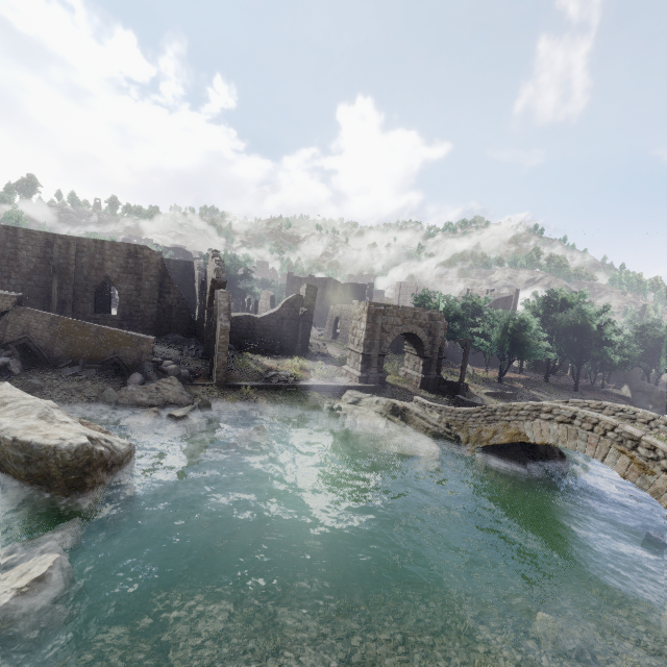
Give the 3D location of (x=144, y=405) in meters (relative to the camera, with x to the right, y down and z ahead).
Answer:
(-9.04, 3.46, 15.95)

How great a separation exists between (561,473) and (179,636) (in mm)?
18537

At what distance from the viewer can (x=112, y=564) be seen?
9.13m

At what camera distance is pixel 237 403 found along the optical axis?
62.1 ft

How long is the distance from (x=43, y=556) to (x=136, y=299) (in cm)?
2311

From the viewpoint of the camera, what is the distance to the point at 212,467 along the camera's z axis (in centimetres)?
1392

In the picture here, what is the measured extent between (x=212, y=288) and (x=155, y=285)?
315 inches

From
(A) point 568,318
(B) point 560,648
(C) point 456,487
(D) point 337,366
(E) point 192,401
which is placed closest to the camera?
(B) point 560,648

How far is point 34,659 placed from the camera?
262 inches

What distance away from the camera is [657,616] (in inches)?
382

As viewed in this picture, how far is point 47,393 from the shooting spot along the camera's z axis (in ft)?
49.7

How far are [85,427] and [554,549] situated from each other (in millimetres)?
17091

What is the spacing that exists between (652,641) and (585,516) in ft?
22.9

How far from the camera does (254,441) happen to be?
50.6ft

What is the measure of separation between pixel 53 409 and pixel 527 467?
2042cm

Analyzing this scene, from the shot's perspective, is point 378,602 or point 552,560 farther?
point 552,560

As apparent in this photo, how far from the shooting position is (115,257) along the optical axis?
25.9 metres

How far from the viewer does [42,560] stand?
7.22 metres

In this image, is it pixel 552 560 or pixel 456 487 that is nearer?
pixel 552 560

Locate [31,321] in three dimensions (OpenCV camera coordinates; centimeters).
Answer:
(-1515, -60, 1675)

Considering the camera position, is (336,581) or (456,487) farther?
(456,487)

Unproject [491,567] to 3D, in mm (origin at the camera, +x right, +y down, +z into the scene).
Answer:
(5245, 7772, 11078)

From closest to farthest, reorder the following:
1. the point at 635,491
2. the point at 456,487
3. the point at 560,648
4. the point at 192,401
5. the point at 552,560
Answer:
the point at 560,648 → the point at 552,560 → the point at 456,487 → the point at 192,401 → the point at 635,491
